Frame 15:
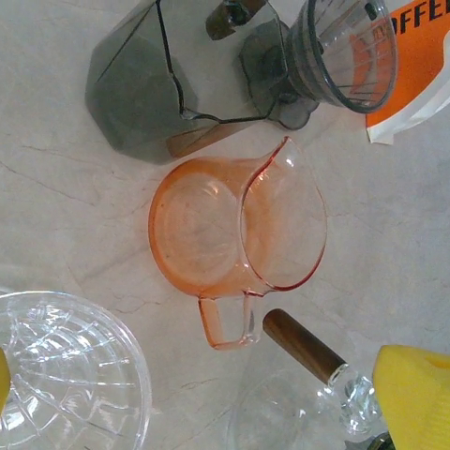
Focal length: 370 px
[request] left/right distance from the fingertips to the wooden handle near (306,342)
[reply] 8 centimetres to the right
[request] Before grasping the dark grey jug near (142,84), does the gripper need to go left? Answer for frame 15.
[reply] yes
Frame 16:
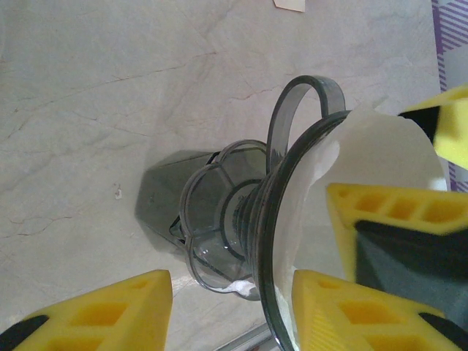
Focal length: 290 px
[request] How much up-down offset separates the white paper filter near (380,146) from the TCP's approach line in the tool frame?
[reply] 3 centimetres up
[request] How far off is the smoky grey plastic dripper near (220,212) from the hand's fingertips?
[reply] 7 centimetres
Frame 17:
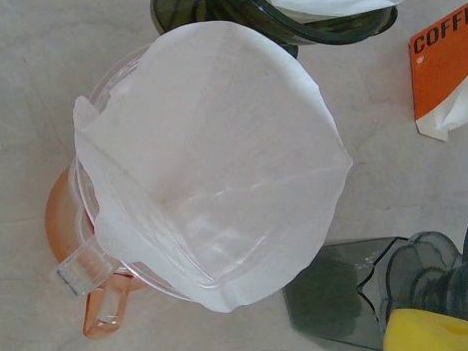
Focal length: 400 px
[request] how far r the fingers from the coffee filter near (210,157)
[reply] 10 centimetres
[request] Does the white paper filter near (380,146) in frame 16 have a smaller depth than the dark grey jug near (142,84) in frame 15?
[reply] yes
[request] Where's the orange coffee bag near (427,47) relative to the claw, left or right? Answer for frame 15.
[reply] right
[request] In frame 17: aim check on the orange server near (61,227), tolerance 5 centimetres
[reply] no
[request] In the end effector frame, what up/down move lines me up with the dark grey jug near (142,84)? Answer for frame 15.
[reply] 6 centimetres up
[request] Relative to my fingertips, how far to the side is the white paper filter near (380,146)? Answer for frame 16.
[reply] 6 centimetres to the right
